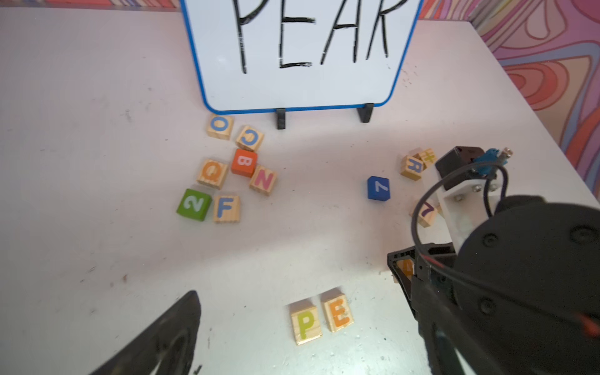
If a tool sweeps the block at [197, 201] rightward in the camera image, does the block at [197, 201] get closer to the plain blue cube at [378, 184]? yes
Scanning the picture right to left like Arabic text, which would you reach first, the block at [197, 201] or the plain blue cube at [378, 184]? the plain blue cube
